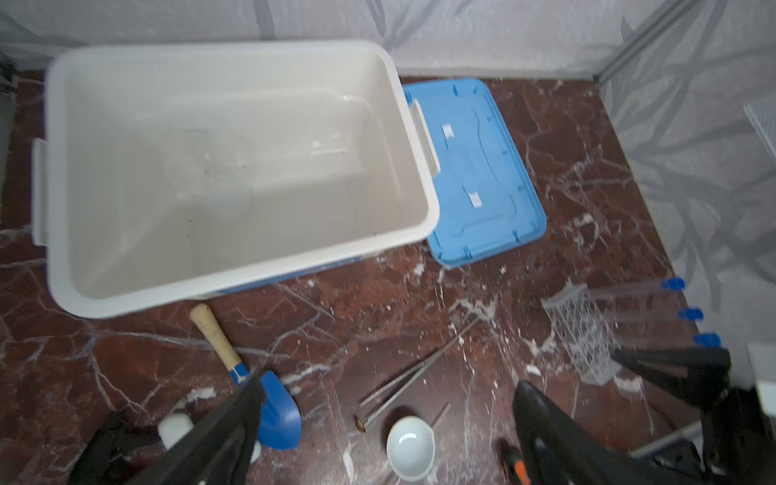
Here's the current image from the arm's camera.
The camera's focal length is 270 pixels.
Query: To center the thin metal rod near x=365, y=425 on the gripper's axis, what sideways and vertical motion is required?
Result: Move 0.026 meters to the left and 0.291 meters down.
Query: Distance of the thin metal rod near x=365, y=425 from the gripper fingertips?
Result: It's 0.337 meters.
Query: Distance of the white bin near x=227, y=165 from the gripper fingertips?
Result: It's 0.429 meters.
